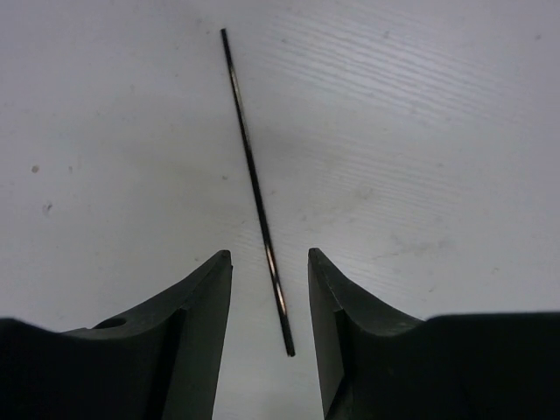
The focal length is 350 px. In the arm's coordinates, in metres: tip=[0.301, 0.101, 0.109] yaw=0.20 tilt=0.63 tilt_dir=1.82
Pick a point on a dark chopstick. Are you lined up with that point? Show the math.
Dark chopstick: at (281, 302)
Going straight down, the gripper lands at: (278, 210)
Error right in the image ~ 0.001 m
Error up in the image ~ -0.070 m
Image right, in the arm's axes = (cos(yaw), sin(yaw)) = (cos(0.20), sin(0.20)) = (0.980, 0.199)
Image up, in the arm's axes = (-sin(yaw), cos(yaw)) = (-0.199, 0.980)
Move = error right * image right + error up * image up = 0.001 * (0.980, 0.199) + (-0.070) * (-0.199, 0.980) = (0.015, -0.068) m
Goal = tip + move = (0.301, 0.101) + (0.015, -0.068) = (0.316, 0.033) m
Length of the move = sqrt(0.015**2 + (-0.068)**2) = 0.070 m
Lined up (within 0.02 m)? 0.070 >= 0.02, so no
